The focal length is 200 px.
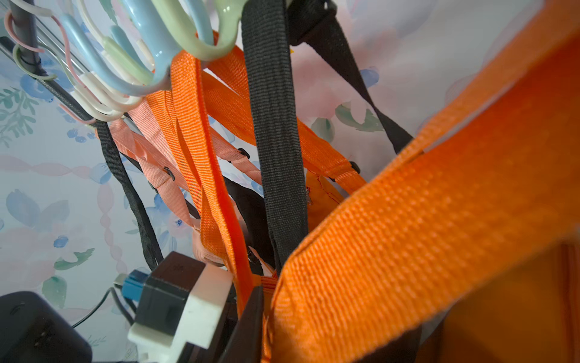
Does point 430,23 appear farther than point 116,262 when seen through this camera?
No

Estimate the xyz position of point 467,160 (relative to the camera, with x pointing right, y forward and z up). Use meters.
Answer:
(0.051, 0.055, 0.005)

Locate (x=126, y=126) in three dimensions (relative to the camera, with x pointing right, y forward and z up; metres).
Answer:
(-0.230, 0.310, 0.079)

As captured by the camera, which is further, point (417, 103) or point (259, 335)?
point (417, 103)

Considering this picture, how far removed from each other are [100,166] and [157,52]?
718 mm

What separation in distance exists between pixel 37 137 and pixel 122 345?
2.119ft

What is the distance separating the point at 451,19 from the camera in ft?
0.663

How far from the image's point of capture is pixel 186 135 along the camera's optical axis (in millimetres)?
126

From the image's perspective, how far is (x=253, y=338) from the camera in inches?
2.50

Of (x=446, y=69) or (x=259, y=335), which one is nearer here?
(x=259, y=335)

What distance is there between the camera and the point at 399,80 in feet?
0.852

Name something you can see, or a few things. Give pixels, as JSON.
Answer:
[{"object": "orange strap", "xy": [407, 219]}]

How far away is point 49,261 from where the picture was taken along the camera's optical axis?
1.805 feet

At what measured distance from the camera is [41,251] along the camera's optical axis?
53.8cm

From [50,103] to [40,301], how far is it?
0.695 meters

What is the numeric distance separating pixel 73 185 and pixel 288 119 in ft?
2.523

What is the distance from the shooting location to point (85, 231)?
606 millimetres

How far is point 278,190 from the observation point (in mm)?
121
